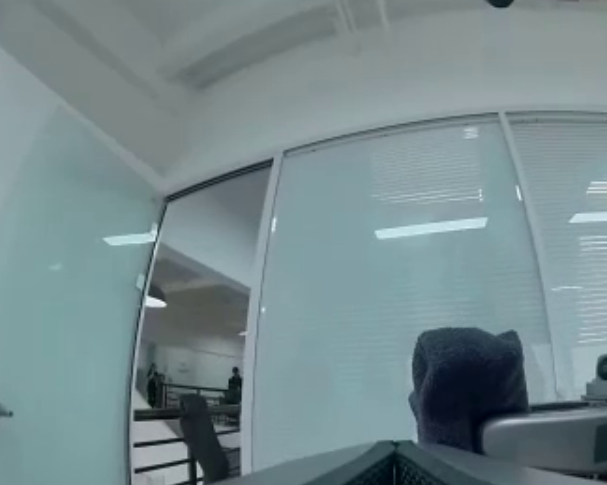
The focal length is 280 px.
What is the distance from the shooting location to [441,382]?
4.30 inches

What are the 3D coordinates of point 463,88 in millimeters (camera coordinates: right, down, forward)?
(702, -777, 1175)

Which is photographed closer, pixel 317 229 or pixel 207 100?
pixel 317 229

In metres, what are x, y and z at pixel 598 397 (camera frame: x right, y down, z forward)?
(0.188, 0.096, 0.100)

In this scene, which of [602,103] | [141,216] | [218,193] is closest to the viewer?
[602,103]

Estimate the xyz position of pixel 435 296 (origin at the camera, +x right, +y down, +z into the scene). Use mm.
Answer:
(428, 171, 847)

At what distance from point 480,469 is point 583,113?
153.0cm

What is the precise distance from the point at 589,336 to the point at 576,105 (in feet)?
3.428

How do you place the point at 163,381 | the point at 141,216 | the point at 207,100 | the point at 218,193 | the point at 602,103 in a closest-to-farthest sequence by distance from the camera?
the point at 602,103
the point at 141,216
the point at 218,193
the point at 207,100
the point at 163,381

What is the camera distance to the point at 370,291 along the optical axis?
973 millimetres

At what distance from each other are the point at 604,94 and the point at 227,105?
2.233 meters

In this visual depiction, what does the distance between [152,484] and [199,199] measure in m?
2.026

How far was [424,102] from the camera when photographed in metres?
1.240

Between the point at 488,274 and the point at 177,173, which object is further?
the point at 177,173

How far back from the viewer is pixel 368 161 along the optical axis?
4.050 feet

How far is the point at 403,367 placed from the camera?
0.801 meters

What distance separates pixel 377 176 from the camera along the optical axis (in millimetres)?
1175

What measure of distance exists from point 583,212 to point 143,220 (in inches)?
87.27

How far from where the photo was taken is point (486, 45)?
123.5 centimetres

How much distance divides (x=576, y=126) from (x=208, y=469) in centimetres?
292.0

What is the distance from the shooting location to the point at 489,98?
1.084 metres

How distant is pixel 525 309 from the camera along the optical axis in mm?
677

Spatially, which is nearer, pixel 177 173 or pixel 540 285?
pixel 540 285
